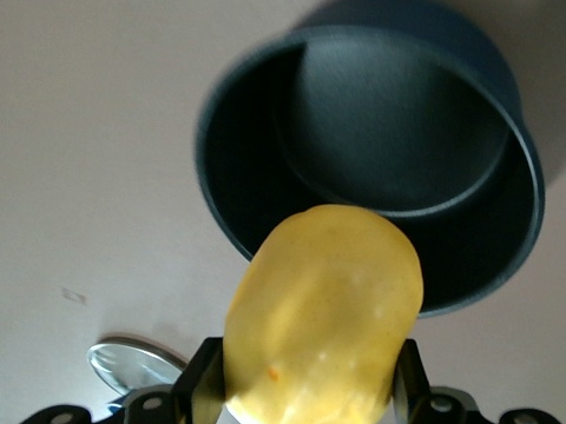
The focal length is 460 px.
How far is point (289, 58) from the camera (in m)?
0.266
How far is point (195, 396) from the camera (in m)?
0.123
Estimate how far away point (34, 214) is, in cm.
45.4
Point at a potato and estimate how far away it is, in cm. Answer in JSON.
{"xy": [322, 329], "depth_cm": 13.5}
